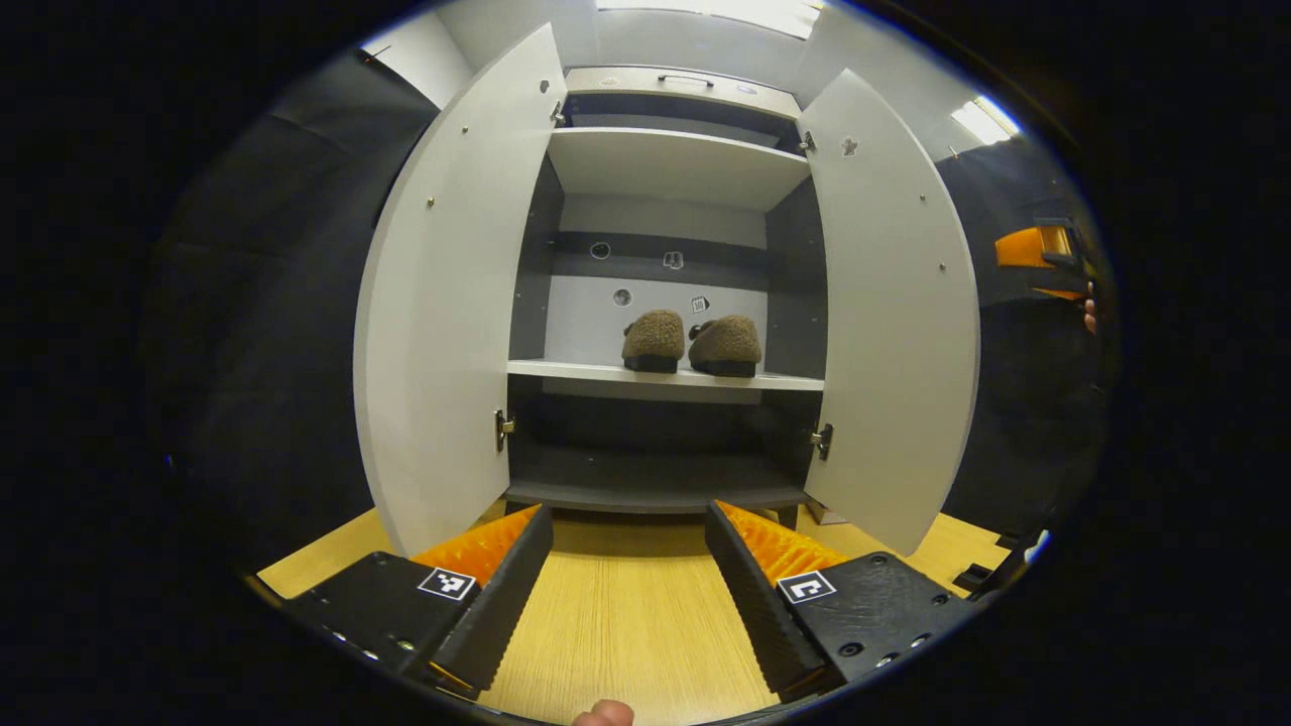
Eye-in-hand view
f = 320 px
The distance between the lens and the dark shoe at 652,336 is 39.7 centimeters.
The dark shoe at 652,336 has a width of 7.6 centimeters.
